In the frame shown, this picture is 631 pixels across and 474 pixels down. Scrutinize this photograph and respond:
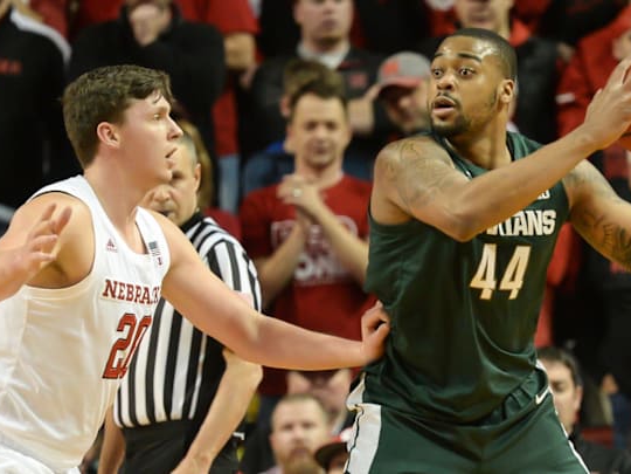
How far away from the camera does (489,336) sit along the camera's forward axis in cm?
1052

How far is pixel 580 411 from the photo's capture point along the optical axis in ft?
60.0

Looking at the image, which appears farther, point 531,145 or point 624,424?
point 624,424

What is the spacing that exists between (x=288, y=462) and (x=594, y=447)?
1.91 m

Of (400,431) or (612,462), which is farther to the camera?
(612,462)

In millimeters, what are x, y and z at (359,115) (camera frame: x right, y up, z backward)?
(291, 807, -19654)

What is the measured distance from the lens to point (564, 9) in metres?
22.4

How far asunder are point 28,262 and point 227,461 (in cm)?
347

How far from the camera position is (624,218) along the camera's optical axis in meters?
11.0

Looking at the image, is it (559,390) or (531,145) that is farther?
(559,390)

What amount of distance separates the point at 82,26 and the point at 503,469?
1213 centimetres

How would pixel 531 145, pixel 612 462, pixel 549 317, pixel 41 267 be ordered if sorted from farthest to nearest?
pixel 549 317
pixel 612 462
pixel 531 145
pixel 41 267

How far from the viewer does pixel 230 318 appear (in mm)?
11106

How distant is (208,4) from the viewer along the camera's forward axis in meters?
21.3

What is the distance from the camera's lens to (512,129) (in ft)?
64.0

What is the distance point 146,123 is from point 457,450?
5.19 feet

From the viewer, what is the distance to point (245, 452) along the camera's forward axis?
1776 cm

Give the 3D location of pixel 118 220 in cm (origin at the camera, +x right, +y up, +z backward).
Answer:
(-69, 6, -1039)

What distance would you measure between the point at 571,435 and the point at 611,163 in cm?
449

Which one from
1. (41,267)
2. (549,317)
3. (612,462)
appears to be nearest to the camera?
(41,267)

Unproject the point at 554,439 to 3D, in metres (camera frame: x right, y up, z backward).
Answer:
(0.85, -0.72, -10.56)

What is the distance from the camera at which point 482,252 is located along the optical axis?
1046 cm

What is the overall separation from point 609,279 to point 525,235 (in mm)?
8200
